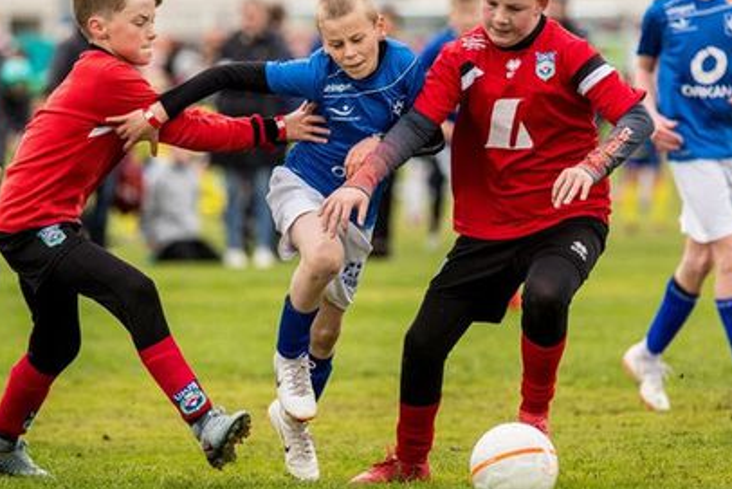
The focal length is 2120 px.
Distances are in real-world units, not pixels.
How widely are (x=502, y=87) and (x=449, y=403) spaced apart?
341 cm

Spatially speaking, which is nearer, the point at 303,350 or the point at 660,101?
the point at 303,350

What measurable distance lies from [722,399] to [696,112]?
1508 mm

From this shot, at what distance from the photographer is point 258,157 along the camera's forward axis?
2181 centimetres

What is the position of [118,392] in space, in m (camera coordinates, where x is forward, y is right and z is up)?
(12.29, -1.43, -0.85)

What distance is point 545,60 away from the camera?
8.38m

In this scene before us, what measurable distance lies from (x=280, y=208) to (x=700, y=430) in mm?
2408

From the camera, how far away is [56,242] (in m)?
8.42

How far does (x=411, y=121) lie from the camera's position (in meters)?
8.31

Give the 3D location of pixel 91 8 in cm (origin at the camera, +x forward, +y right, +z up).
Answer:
(849, -110, 95)

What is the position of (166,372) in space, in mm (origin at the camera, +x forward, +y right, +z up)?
(8264, -772, -496)

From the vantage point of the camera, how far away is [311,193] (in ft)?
29.1

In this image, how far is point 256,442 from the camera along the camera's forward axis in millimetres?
10165

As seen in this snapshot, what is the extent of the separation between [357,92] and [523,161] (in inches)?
29.3

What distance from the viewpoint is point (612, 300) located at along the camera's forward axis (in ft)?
57.4

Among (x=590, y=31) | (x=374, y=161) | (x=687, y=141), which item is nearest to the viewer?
(x=374, y=161)

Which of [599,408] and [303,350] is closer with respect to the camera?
[303,350]

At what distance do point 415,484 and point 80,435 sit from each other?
105 inches

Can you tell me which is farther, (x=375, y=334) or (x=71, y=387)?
(x=375, y=334)

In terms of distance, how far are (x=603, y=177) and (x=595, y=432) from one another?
6.91 ft

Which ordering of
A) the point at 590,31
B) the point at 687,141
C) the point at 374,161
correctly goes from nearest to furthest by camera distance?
the point at 374,161 → the point at 687,141 → the point at 590,31

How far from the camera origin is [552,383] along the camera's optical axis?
845 cm

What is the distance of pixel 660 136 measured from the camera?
35.1 ft
